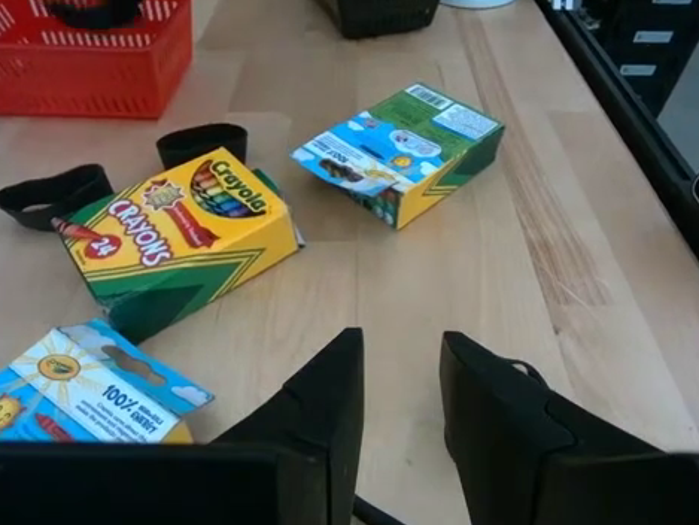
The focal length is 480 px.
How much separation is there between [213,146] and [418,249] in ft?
0.460

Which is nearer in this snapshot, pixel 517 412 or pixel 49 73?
pixel 517 412

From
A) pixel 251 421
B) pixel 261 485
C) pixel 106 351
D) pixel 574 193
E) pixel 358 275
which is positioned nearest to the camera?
pixel 261 485

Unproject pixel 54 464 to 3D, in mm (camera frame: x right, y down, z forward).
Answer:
(-22, 15, 36)

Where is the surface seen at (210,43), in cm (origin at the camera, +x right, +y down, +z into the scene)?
(-12.2, -19.3, 42.6)

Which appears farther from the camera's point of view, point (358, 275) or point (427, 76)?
point (427, 76)

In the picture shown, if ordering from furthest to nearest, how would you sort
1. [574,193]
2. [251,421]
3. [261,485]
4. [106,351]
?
1. [574,193]
2. [106,351]
3. [251,421]
4. [261,485]

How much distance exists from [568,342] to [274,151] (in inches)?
8.30

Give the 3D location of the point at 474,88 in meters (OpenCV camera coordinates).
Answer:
(0.098, -0.136, 0.377)

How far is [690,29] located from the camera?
638 millimetres

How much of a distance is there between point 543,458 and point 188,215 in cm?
21.1

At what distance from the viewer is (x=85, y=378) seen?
174 mm

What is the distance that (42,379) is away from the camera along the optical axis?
0.172 meters

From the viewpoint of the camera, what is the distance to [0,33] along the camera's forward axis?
36.5 centimetres

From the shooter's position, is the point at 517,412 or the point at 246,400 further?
the point at 246,400

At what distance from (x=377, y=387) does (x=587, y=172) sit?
199 millimetres

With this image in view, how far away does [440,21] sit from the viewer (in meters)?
0.460

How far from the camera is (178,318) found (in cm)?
23.1

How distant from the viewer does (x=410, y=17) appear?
435 mm

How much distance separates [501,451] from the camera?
0.232 ft

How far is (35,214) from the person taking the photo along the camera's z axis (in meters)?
0.256

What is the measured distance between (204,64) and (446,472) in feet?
1.181

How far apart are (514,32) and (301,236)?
0.326 meters
